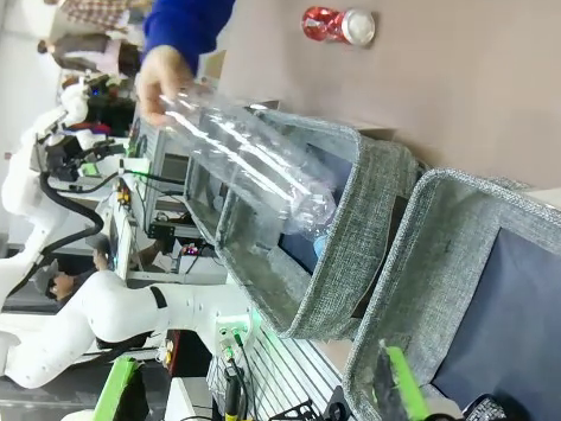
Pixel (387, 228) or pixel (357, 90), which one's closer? Measured from the camera, the closer of pixel (357, 90) and pixel (387, 228) is pixel (387, 228).
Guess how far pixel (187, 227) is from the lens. The camera's distance to pixel (187, 227) comes out to 97.4 inches.
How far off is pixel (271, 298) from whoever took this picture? The camera is separated from pixel (271, 298) by 20.4 inches.
